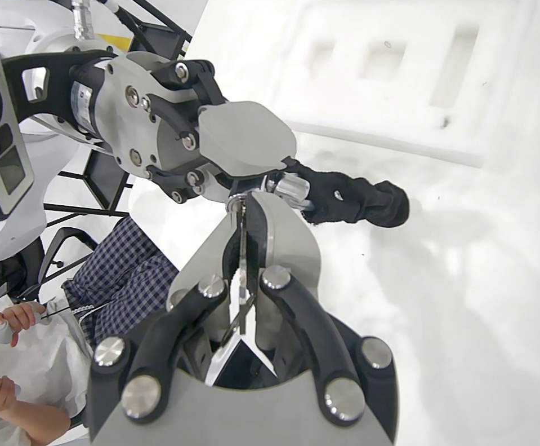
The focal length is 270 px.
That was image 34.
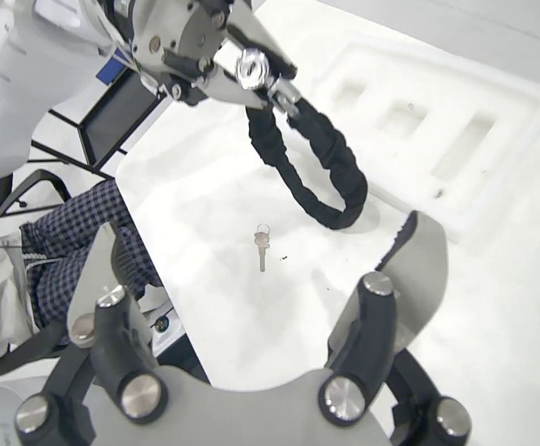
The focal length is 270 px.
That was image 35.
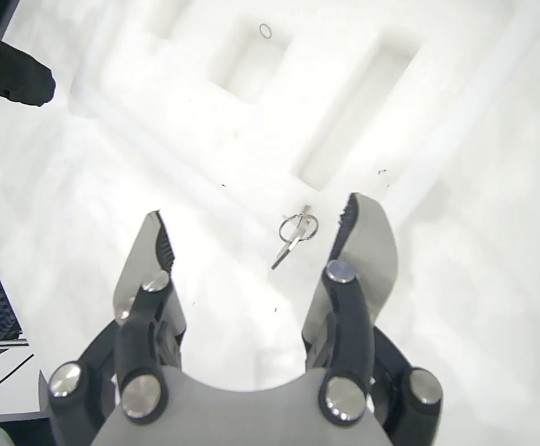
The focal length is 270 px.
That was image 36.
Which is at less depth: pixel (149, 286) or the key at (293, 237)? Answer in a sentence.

In this photo, of pixel (149, 286) and the key at (293, 237), the one closer to the camera is pixel (149, 286).

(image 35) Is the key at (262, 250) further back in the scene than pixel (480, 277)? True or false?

True

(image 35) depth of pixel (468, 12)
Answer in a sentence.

The distance from the camera to pixel (468, 12) is 101 centimetres.

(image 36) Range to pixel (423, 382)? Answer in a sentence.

Judging by eye, pixel (423, 382) is 7 centimetres from the camera.

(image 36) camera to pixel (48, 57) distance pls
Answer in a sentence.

Relative to the camera, pixel (48, 57) sits at a depth of 32 centimetres.

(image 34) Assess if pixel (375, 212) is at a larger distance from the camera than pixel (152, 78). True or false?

True

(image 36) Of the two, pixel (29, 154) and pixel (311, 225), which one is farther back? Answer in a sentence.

For pixel (29, 154) versus pixel (311, 225), the deeper object is pixel (29, 154).

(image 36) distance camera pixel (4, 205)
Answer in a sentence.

In camera coordinates, pixel (4, 205) has a depth of 36 centimetres.

